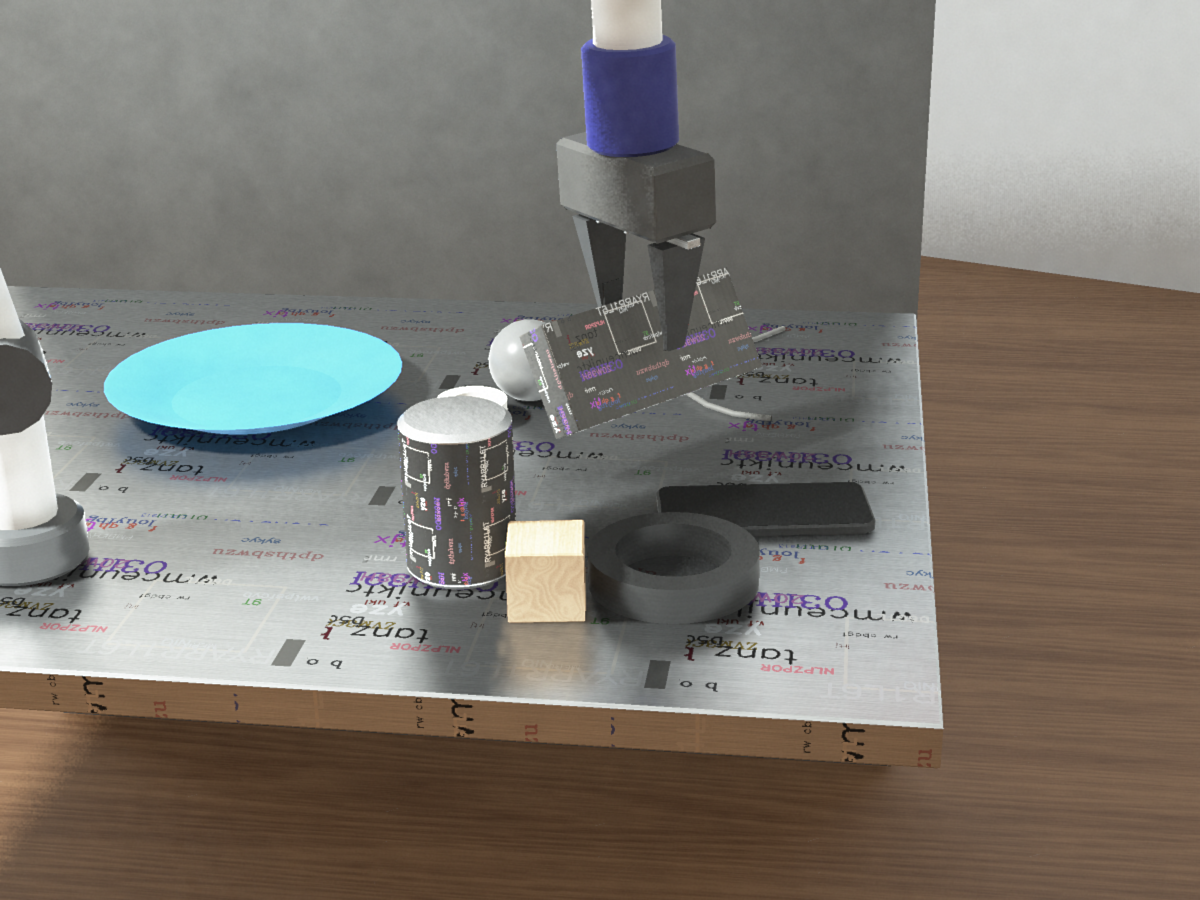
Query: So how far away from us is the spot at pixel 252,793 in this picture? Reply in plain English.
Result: About 2.05m from the camera.
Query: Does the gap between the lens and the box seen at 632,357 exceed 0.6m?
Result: Yes
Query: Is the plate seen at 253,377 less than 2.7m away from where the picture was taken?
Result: Yes
